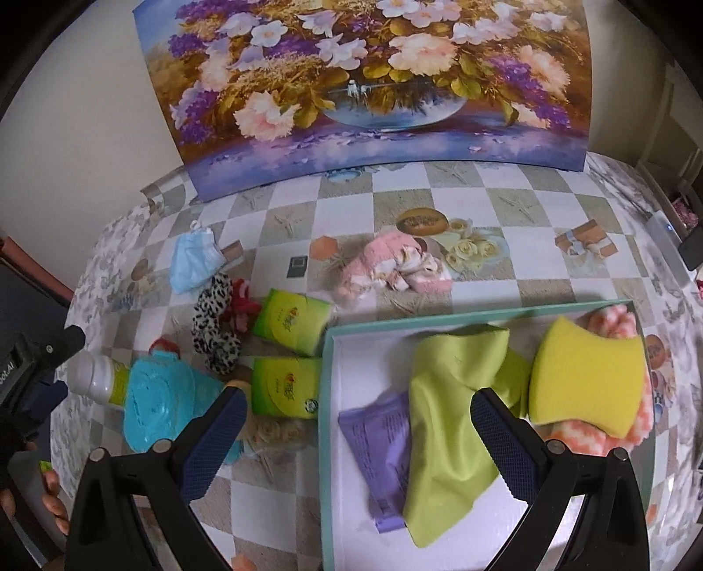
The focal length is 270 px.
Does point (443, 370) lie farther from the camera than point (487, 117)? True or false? False
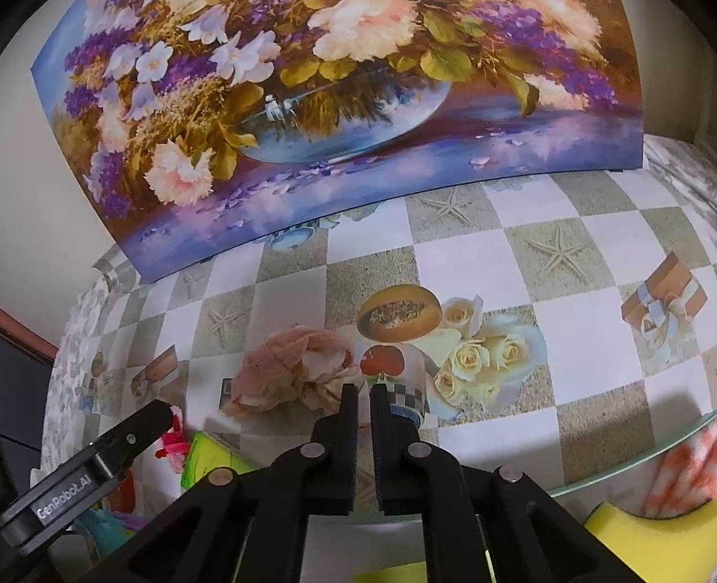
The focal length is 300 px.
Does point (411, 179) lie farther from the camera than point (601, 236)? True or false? True
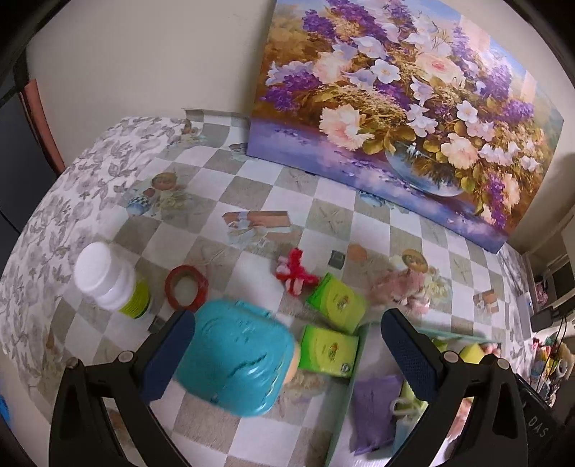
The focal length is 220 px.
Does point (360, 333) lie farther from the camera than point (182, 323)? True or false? True
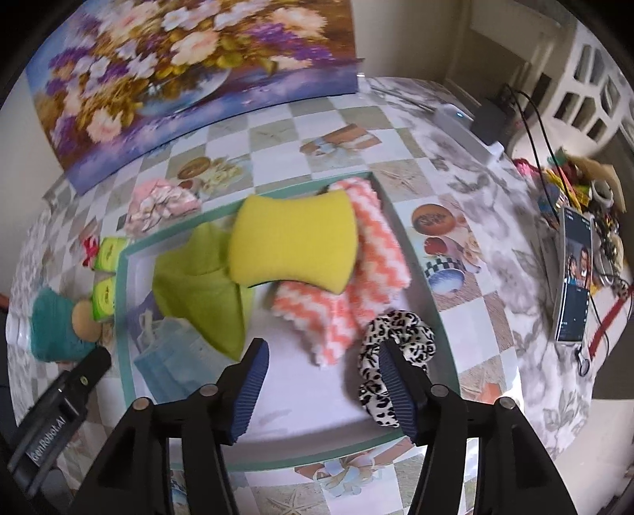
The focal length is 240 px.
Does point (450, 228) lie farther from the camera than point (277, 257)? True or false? True
